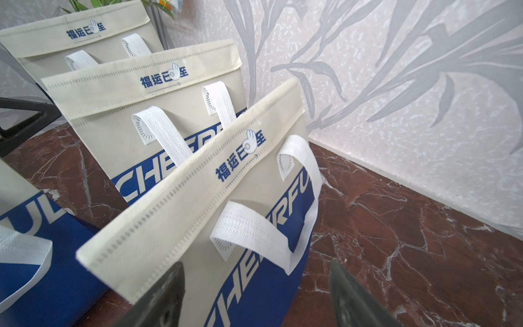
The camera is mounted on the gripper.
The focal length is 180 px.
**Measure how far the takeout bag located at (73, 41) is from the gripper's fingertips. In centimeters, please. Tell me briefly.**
It measures 39.3 cm.

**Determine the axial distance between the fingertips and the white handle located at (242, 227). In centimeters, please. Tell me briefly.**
That'd be 3.5 cm.

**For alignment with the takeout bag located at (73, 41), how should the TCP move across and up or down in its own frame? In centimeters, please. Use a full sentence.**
The gripper should go 27.3 cm to the left and 11.9 cm up.

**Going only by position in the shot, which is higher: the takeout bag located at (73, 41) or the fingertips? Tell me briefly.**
The takeout bag located at (73, 41) is higher in the shot.

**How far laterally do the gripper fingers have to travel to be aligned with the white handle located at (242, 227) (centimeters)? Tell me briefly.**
Around 1.0 cm to the left.

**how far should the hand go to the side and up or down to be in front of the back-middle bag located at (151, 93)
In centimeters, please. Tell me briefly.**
Shift it 11.4 cm to the left and 6.3 cm up.

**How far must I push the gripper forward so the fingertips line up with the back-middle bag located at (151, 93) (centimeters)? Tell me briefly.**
Looks like 14.6 cm.

